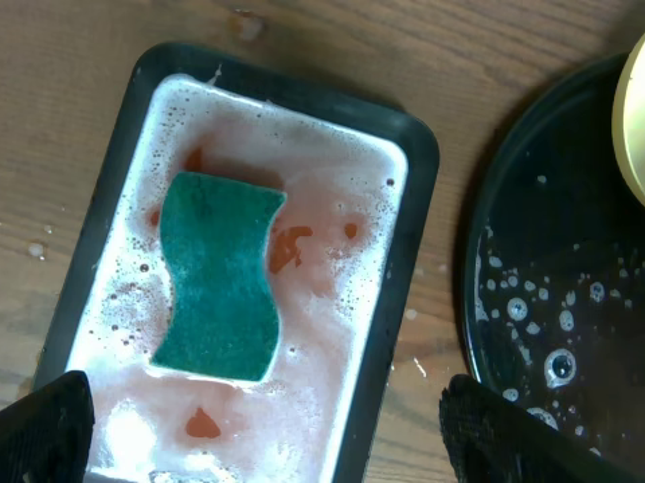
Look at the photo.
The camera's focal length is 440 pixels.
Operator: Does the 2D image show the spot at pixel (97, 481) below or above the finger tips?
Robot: Below
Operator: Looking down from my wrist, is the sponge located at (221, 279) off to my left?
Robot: Yep
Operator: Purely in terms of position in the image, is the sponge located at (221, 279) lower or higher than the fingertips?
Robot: Higher
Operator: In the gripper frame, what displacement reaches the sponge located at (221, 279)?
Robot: 0.028 m to the left / 0.066 m down / 0.159 m forward
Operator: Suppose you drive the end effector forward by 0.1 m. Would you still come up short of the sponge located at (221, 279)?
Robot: Yep
